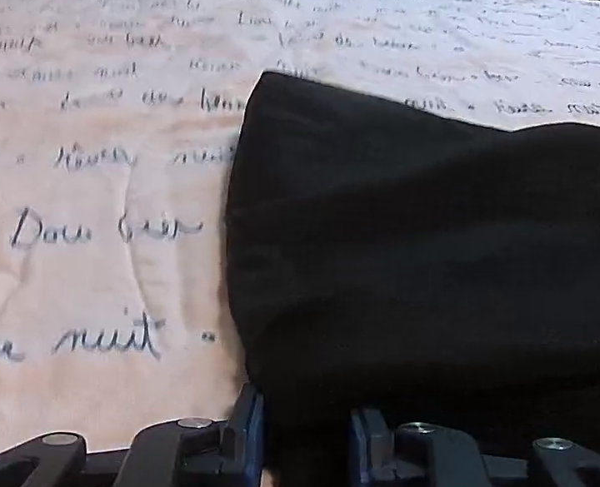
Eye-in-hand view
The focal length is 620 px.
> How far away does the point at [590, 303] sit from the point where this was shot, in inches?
7.3 inches
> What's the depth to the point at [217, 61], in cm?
41.2 centimeters
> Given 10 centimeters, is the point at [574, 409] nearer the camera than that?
No
